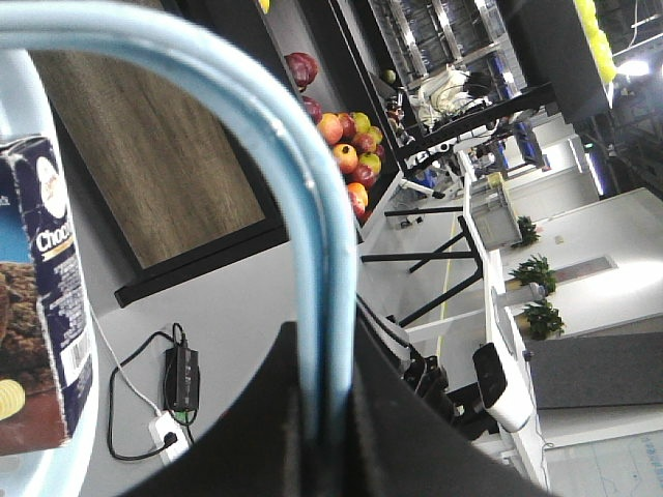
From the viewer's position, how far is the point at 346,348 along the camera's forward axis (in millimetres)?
100

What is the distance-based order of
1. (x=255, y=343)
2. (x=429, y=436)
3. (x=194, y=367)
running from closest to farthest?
1. (x=429, y=436)
2. (x=194, y=367)
3. (x=255, y=343)

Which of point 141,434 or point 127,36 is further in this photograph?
point 141,434

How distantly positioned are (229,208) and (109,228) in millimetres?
373

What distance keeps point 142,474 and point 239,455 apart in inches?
58.15

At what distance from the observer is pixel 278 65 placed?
1.015 metres

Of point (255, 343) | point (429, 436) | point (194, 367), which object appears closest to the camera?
point (429, 436)

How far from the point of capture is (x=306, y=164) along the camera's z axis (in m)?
0.080

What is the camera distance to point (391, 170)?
163.9cm

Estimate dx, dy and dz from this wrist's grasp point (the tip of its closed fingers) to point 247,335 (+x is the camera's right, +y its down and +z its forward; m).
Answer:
(-0.272, 0.390, 1.813)

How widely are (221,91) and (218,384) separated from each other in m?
1.738

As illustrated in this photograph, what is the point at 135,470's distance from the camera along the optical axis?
132.5cm

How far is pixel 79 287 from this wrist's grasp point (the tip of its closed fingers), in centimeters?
14.5

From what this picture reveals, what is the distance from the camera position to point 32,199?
0.631ft

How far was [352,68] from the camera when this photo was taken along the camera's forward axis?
62.08 inches

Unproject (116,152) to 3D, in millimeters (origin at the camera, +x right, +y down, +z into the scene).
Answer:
(-508, -183, 1287)

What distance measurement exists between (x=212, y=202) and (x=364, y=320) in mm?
820

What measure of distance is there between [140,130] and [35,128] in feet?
3.637

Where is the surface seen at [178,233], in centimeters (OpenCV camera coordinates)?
(-36.1, 2.1, 131.6)

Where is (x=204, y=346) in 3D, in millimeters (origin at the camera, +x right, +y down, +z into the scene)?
(-378, 401, 1691)

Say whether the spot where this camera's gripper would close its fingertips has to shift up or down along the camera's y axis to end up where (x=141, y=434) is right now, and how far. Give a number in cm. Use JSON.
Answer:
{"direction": "down", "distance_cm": 52.7}

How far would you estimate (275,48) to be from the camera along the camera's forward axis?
1022 millimetres

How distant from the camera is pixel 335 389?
101 millimetres

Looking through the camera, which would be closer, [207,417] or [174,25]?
[174,25]

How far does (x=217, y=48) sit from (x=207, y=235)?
1.249 metres

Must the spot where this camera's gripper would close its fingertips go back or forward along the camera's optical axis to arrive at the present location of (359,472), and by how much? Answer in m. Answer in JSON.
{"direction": "back", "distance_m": 0.042}

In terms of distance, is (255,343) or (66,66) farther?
(255,343)
